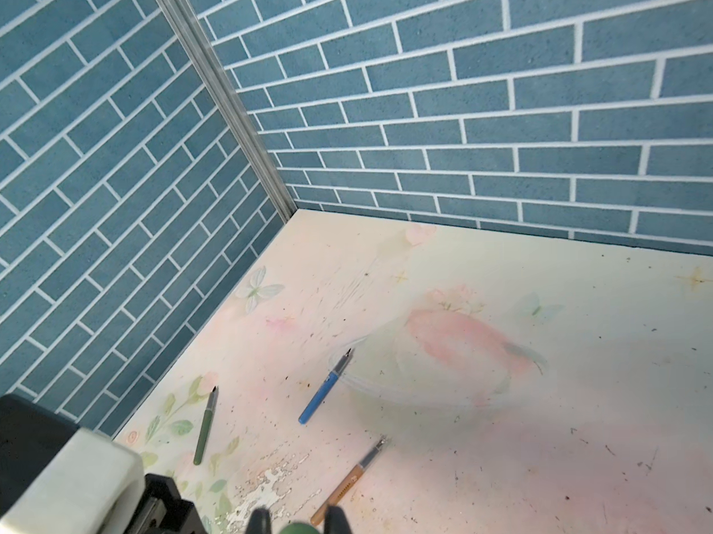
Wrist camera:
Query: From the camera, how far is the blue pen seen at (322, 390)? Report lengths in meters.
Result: 0.53 meters or so.
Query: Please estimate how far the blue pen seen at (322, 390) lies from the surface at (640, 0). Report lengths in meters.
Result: 0.48 meters
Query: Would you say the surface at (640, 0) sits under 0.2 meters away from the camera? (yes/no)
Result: No
